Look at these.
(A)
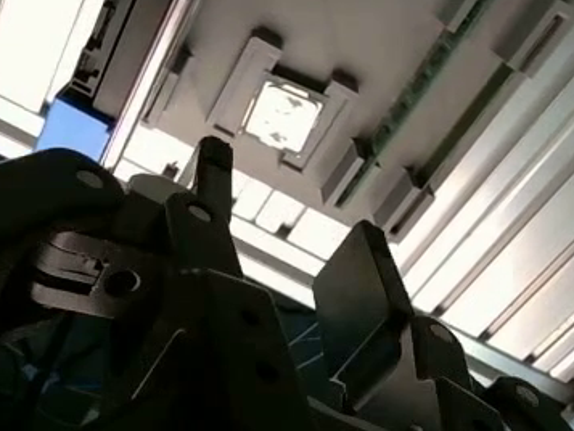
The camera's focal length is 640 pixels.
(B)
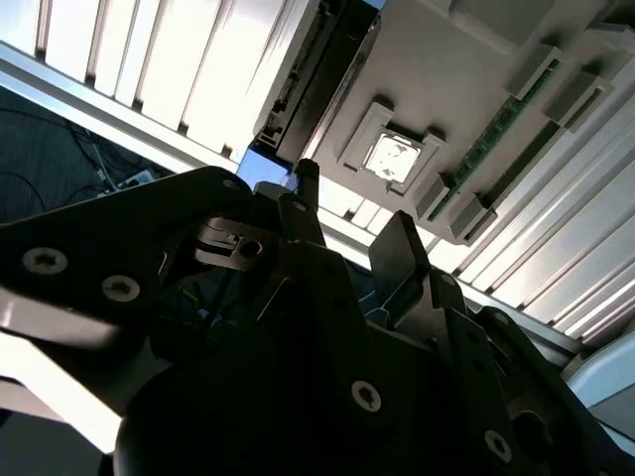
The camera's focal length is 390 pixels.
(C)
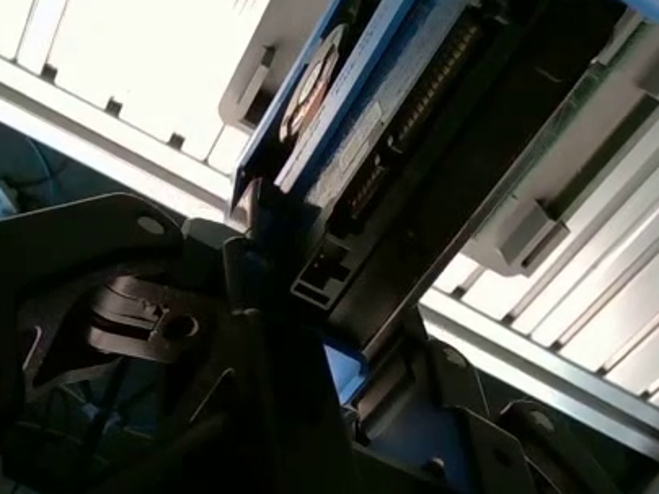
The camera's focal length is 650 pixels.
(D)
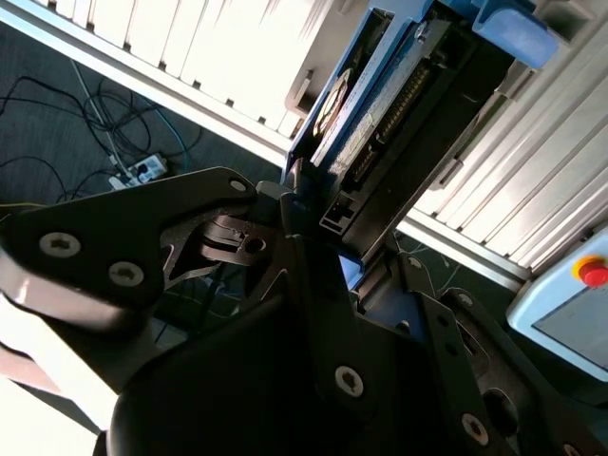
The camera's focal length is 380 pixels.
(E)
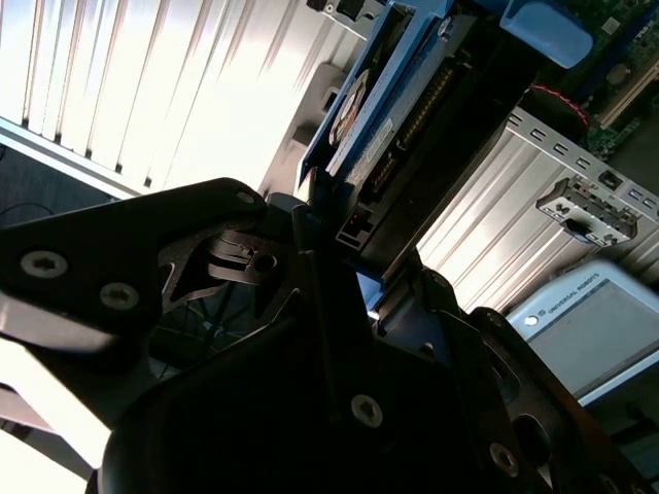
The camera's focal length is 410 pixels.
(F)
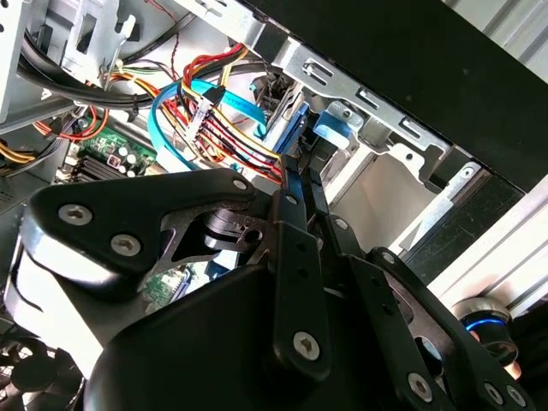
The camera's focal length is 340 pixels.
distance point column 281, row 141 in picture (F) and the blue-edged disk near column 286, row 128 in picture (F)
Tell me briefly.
That's roughly 0.7 centimeters.
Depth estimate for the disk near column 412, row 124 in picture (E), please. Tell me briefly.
It's 10.4 centimeters away.
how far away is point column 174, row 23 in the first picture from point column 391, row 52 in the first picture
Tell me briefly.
I get 17.7 centimeters.
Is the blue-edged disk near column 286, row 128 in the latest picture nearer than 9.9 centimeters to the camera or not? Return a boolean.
false
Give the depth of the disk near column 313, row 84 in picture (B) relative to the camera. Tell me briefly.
I'd say 14.8 centimeters.
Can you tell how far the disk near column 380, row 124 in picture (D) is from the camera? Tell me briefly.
Approximately 11.0 centimeters.
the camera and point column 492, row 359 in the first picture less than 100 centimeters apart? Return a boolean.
true
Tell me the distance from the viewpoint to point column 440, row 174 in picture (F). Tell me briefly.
Looks like 15.0 centimeters.
